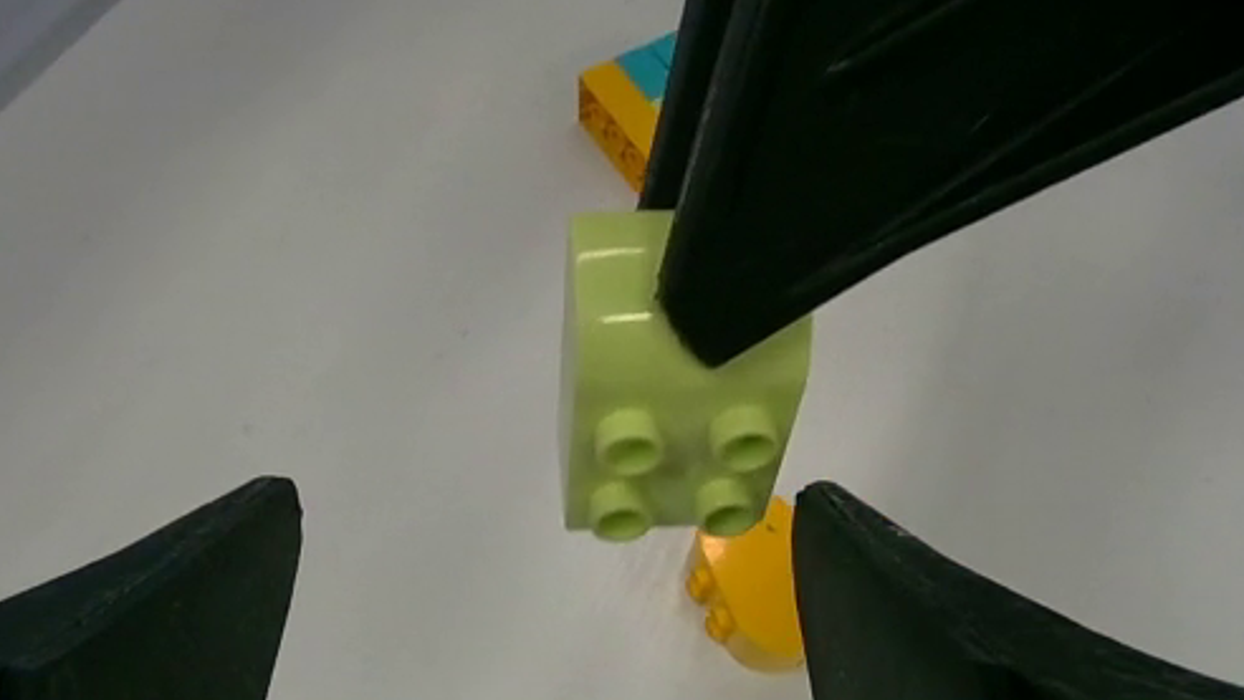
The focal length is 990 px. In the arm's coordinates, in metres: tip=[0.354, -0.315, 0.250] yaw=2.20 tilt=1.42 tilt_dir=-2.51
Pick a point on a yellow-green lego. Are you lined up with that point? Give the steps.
Yellow-green lego: pixel (671, 438)
Spot straight below the gripper: (537, 501)
Error right in the picture ≈ 0.019 m
Error up in the picture ≈ 0.000 m
Picture right, in the arm's axes = (cos(yaw), sin(yaw)) = (cos(2.20), sin(2.20)) = (-0.589, 0.808)
Picture up, in the arm's axes = (-sin(yaw), cos(yaw)) = (-0.808, -0.589)
Move = error right * picture right + error up * picture up = 0.019 * (-0.589, 0.808) + 0.000 * (-0.808, -0.589) = (-0.011, 0.015) m
Target = tip + move = (0.354, -0.315) + (-0.011, 0.015) = (0.343, -0.300) m
Length of the move = sqrt((-0.011)^2 + 0.015^2) = 0.019 m
Lined up (within 0.02 m)? 0.019 < 0.02, so yes
